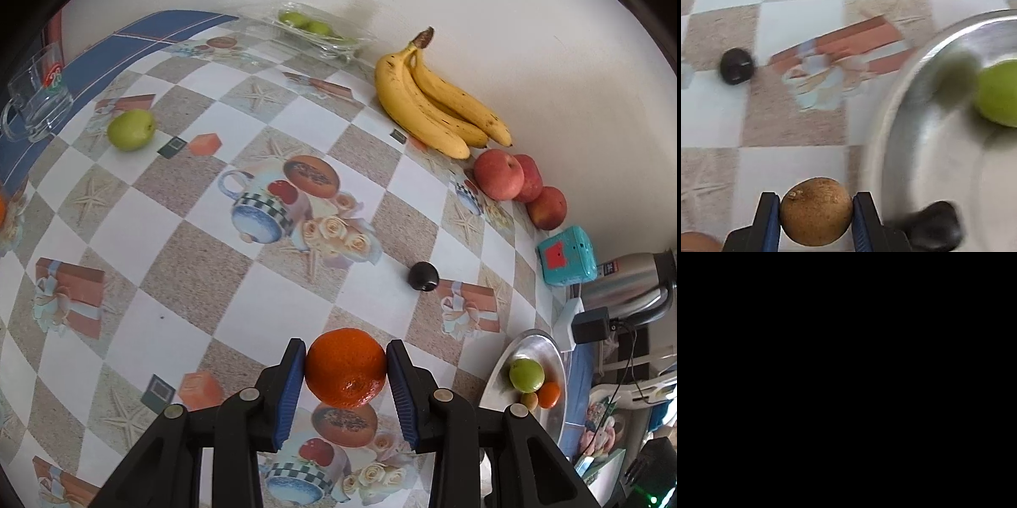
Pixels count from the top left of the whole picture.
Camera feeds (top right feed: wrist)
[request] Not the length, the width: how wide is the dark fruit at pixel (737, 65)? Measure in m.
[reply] 0.026 m
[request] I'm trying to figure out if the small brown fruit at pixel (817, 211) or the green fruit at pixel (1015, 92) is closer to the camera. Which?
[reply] the small brown fruit
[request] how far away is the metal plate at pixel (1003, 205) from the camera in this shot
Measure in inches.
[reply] 6.3 in
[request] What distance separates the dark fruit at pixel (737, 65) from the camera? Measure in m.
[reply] 0.212 m
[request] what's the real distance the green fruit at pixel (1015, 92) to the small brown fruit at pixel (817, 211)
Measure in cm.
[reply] 12.9 cm
